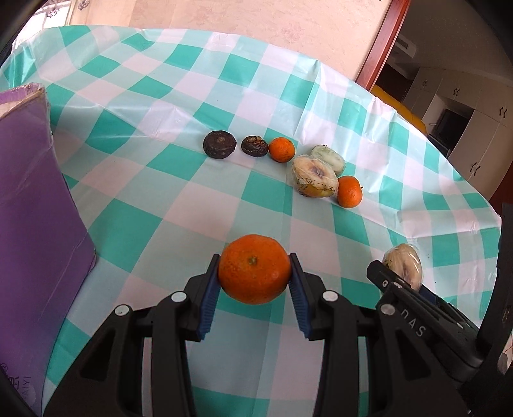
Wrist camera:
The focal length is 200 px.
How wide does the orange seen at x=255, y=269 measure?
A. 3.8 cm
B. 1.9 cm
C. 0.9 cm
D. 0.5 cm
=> A
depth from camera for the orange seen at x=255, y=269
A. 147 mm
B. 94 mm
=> B
